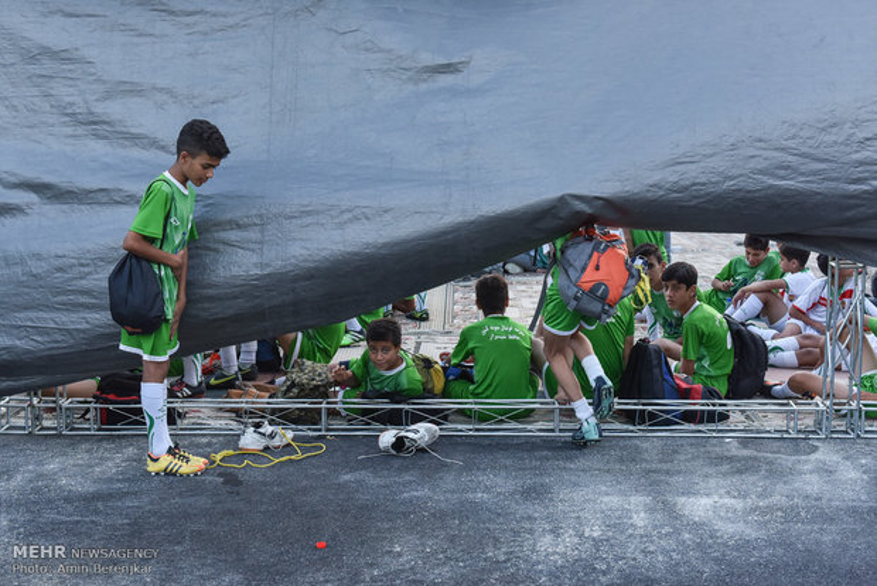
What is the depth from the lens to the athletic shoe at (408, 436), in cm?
588.3
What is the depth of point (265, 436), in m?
5.97
